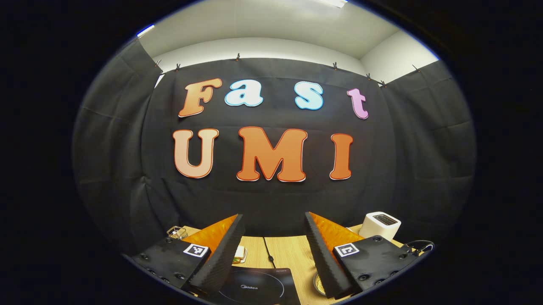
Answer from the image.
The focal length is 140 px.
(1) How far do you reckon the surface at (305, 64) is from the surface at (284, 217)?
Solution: 48.8 inches.
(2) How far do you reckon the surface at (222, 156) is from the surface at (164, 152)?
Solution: 15.5 inches.
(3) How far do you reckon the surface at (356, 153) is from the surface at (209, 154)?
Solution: 31.9 inches.
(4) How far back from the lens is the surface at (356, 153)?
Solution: 26.4 inches.
